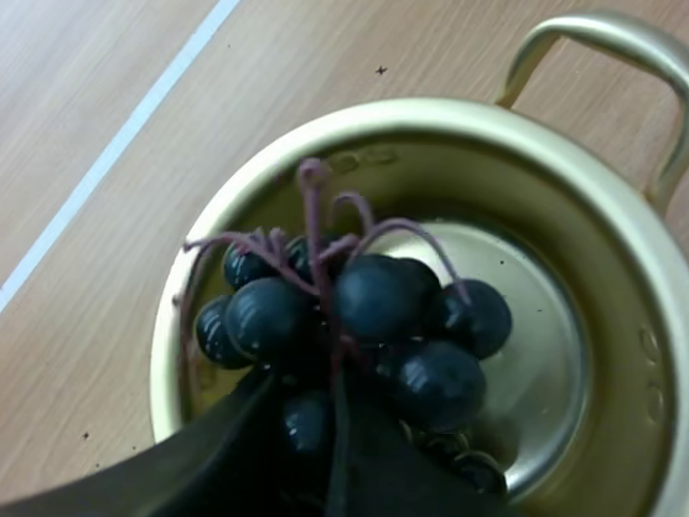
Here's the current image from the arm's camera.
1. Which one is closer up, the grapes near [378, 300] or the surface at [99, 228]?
grapes near [378, 300]
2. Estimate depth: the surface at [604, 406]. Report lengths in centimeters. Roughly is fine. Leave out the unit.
16
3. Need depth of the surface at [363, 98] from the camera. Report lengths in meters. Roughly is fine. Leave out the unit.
0.23
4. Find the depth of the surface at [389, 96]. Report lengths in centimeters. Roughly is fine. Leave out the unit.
23
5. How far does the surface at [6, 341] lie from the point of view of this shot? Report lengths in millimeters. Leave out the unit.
290
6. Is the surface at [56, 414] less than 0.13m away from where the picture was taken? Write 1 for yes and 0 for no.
0
